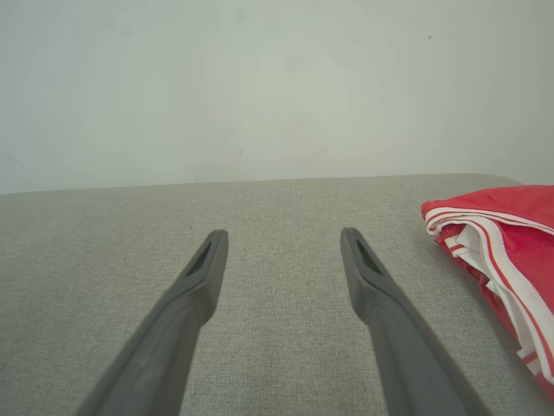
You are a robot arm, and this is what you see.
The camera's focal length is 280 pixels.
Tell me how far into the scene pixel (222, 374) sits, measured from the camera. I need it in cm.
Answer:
It's about 18.8 cm away.
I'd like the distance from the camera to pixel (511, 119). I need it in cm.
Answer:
That's 56.1 cm.
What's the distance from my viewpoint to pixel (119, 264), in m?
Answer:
0.295 m or so.
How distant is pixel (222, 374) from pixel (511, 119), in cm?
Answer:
The distance is about 71.1 cm.
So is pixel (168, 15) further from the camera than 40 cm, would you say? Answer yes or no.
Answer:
yes
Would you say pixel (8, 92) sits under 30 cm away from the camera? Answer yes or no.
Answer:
no
